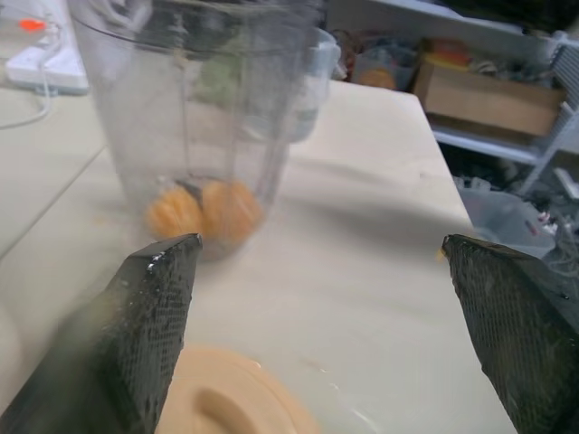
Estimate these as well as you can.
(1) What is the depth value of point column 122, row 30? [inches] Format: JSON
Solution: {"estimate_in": 5.7}
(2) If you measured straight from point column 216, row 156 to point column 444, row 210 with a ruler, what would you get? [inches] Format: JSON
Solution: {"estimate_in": 11.0}
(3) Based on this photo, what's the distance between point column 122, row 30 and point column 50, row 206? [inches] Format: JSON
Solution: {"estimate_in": 8.2}
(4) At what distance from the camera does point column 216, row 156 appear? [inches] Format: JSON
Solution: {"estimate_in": 7.7}
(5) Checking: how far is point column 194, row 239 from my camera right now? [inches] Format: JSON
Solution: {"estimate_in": 3.9}
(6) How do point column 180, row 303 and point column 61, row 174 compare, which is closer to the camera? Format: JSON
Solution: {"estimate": "point column 180, row 303"}
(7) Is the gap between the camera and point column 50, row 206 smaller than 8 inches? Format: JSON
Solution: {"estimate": false}
